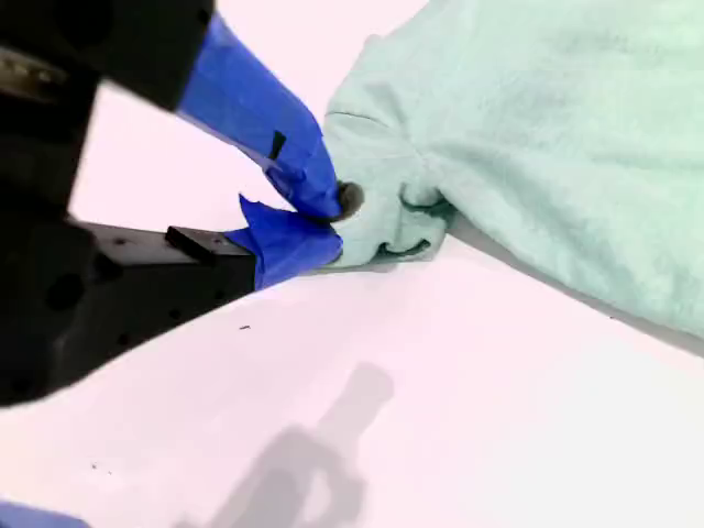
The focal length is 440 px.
What's the distance from my viewpoint to point <372, 424>?
Answer:
14.9cm.
is point <343, 469> behind point <366, 295> depth-wise
Yes or no?
Answer:
No.
Give the depth of point <530, 463> relative to the camera.
Answer:
12.2cm.
How far away does point <541, 376> sit from the point where this was shot?
Answer:
13.3cm.
For this image, determine the depth of point <378, 476>.
Answer:
13.8cm.
